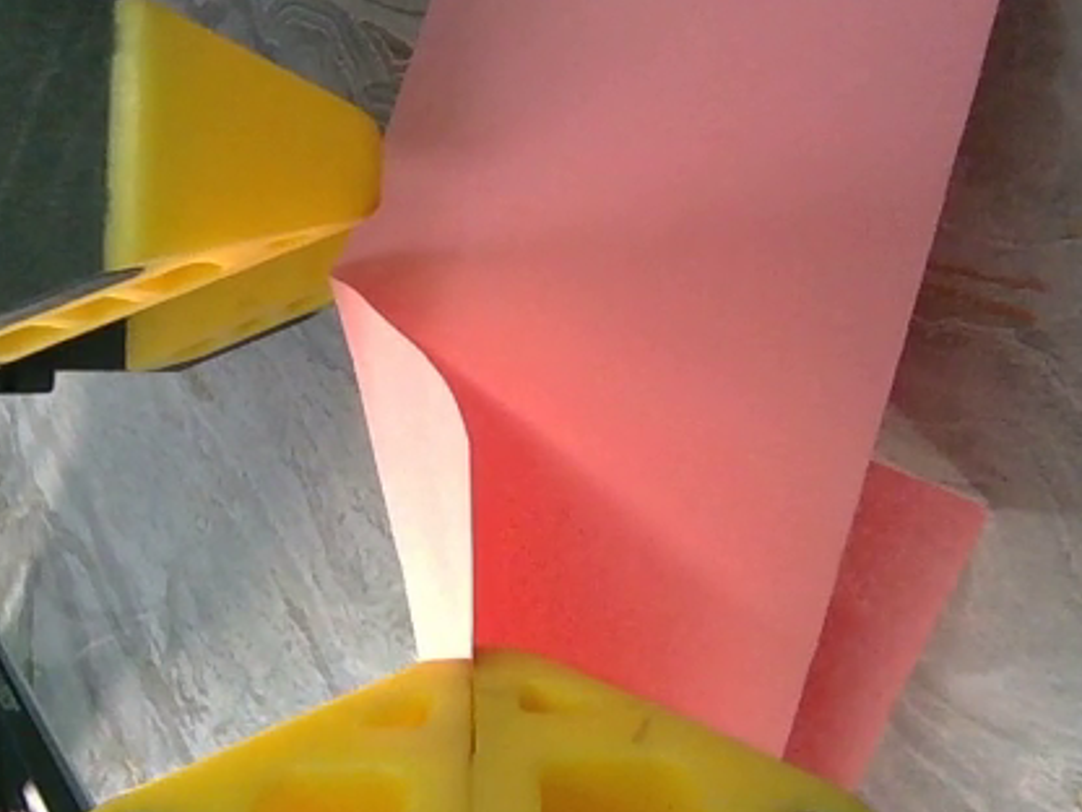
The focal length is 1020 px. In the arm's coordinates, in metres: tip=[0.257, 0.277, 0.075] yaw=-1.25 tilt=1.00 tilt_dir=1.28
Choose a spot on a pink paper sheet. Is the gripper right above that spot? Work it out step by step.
Pink paper sheet: pixel (693, 79)
Spot straight below the gripper: (770, 625)
Gap right in the image ≈ -0.011 m
Gap up in the image ≈ 0.070 m
Image right, in the arm's axes = (cos(yaw), sin(yaw)) = (cos(-1.25), sin(-1.25)) = (0.315, -0.949)
Image up, in the arm's axes = (-sin(yaw), cos(yaw)) = (0.949, 0.315)
Move = gap right · image right + gap up · image up = -0.011 · (0.315, -0.949) + 0.070 · (0.949, 0.315) = (0.063, 0.032) m
Goal = tip + move = (0.257, 0.277) + (0.063, 0.032) = (0.320, 0.309) m
Distance to move = √(0.063² + 0.032²) = 0.071 m
Lined up (within 0.02 m)? 0.071 ≥ 0.02, so no
